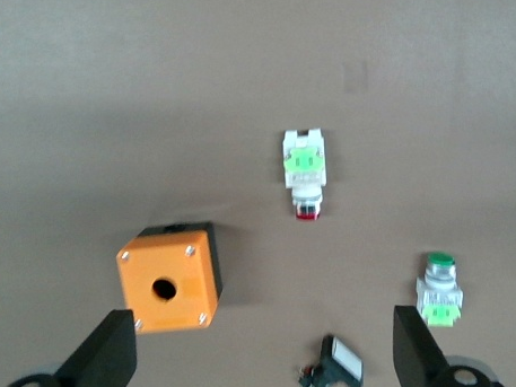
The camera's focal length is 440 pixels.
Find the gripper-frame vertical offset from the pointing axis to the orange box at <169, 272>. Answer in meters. Down: 0.059 m.
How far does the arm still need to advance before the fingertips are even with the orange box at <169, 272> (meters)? Approx. 0.206 m.
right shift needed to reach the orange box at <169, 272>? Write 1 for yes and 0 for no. 0
